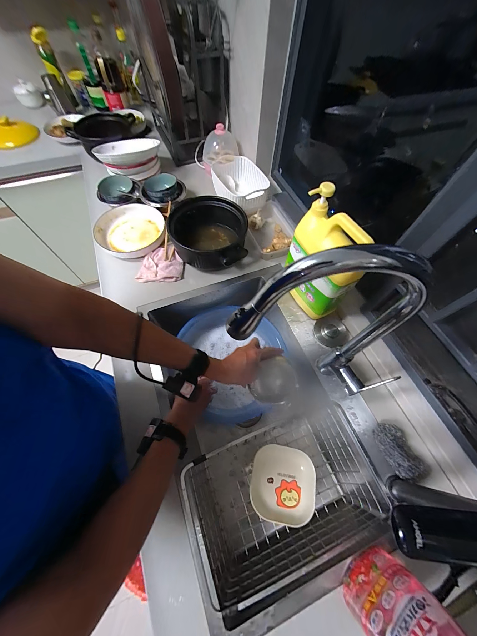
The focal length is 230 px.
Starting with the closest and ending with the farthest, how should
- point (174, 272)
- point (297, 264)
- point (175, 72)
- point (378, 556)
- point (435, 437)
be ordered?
point (297, 264) < point (378, 556) < point (435, 437) < point (174, 272) < point (175, 72)

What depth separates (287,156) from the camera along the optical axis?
2.731 feet

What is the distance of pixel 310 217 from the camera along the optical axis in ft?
1.596

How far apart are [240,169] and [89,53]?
2.939 ft

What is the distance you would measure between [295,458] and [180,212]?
74.3cm

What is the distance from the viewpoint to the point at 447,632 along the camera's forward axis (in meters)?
0.260

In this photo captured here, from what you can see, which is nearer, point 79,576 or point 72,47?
point 79,576

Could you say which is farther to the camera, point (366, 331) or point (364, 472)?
point (364, 472)

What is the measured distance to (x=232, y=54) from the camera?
0.714 metres

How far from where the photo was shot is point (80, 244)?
122.8 cm

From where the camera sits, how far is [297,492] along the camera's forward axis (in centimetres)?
52.0

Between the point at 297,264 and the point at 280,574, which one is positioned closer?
the point at 297,264

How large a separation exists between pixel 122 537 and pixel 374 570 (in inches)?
15.44

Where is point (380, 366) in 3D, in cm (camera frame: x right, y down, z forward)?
(34.4, 11.6, 54.5)

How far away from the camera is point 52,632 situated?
20.0cm

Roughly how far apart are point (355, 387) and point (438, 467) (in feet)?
0.732

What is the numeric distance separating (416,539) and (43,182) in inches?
61.61

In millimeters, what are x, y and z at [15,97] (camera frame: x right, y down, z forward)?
(-1096, -1085, 1111)

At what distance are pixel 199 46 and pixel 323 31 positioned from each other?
371 millimetres

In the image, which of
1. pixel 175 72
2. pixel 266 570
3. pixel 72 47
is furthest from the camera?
pixel 72 47

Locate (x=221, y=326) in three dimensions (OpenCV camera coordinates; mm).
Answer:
(-56, 27, 761)

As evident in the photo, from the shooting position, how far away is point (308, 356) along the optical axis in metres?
0.589

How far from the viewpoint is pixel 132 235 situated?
2.428 feet
